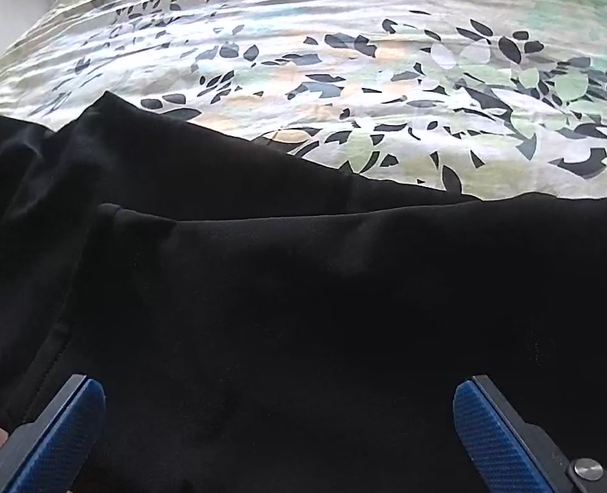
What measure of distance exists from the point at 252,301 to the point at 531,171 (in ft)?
0.586

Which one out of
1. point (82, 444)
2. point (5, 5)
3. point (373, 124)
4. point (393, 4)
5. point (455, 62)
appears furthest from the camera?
point (5, 5)

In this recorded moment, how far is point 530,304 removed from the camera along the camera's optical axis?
0.148 metres

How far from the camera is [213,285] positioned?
0.180 metres

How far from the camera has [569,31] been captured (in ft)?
1.112

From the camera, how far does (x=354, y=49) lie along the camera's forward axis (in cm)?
34.5

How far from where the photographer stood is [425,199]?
0.705 ft

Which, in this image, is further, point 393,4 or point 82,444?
point 393,4

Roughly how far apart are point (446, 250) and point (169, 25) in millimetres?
470

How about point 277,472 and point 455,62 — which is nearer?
point 277,472

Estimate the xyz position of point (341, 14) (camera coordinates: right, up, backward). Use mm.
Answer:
(43, 242, -395)

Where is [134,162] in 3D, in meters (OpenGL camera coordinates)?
(-0.108, 0.055, -0.255)

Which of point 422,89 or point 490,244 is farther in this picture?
point 422,89

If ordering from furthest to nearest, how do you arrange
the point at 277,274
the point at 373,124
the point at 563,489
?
the point at 373,124, the point at 277,274, the point at 563,489

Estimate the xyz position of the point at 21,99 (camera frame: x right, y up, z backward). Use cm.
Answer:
(-38.8, 21.0, -47.0)

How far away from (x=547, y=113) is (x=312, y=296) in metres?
0.228

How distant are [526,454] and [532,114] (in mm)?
260

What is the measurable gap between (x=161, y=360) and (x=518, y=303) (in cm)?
15.0

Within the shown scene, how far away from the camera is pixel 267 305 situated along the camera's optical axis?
6.68 inches

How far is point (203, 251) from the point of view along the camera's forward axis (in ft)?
0.617

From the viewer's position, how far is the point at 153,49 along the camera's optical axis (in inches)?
16.70

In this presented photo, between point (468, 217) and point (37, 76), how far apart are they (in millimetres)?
616

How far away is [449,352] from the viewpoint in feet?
0.493
